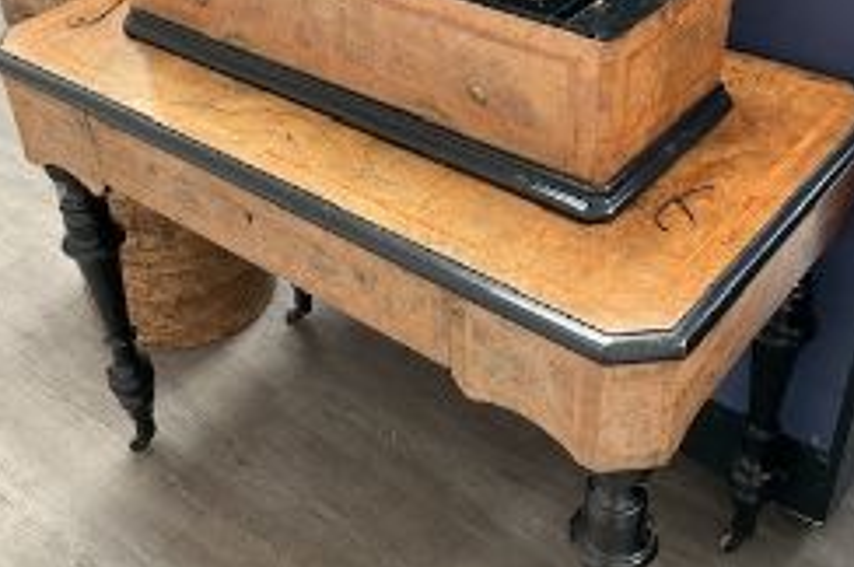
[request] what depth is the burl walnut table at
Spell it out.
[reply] One hundred fifty-eight centimetres
